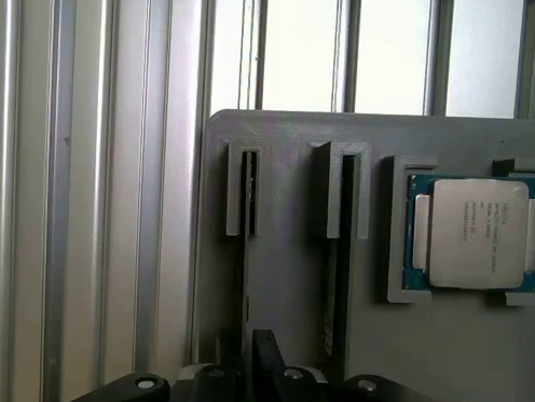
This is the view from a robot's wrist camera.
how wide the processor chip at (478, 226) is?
Somewhere near 3.8 cm.
